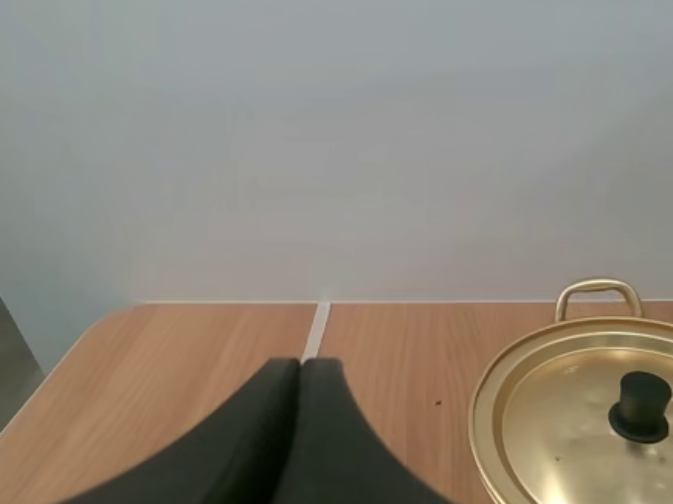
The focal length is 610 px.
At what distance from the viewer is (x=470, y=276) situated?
50.3 centimetres

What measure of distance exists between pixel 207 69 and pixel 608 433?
0.354m

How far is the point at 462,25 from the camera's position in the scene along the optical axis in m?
0.393

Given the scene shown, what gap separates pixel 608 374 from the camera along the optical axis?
1.068 feet

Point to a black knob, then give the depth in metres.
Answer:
[642, 407], 0.274 metres

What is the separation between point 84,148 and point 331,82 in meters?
0.217

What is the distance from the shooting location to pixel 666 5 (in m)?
0.363

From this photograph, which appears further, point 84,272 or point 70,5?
point 84,272

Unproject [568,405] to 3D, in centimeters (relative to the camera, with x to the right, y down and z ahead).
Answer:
(12.0, 8.0, 30.9)

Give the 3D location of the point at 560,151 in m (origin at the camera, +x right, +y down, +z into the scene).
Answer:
(0.163, -0.073, 0.429)

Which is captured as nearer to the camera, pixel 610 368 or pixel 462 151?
pixel 610 368

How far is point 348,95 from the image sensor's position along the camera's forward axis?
43.5 centimetres

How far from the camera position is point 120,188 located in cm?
51.7

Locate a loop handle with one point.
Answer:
[596,295]

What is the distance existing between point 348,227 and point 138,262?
202mm

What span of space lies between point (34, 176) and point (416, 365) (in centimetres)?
35.9

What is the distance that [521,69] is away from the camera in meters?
0.402

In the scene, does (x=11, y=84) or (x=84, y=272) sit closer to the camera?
(x=11, y=84)

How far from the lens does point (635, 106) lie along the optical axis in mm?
401
